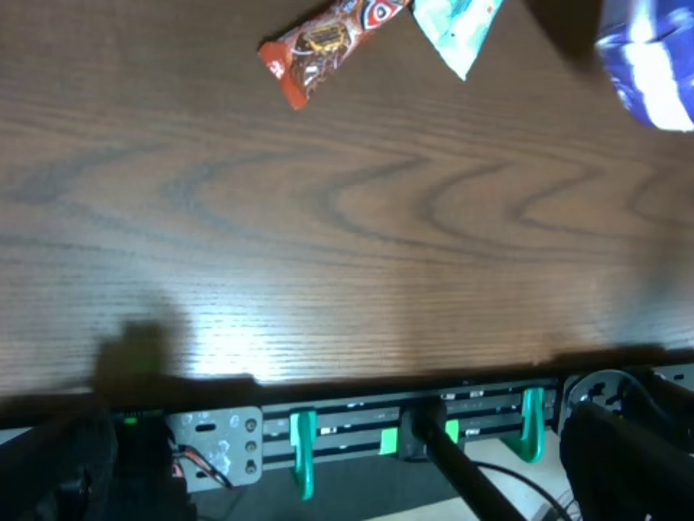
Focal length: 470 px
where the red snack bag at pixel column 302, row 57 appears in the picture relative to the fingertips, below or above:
above
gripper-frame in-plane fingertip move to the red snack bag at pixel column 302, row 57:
left: 26 millimetres, then up: 55 millimetres
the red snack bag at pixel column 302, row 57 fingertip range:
316 millimetres
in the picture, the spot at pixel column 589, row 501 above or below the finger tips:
below
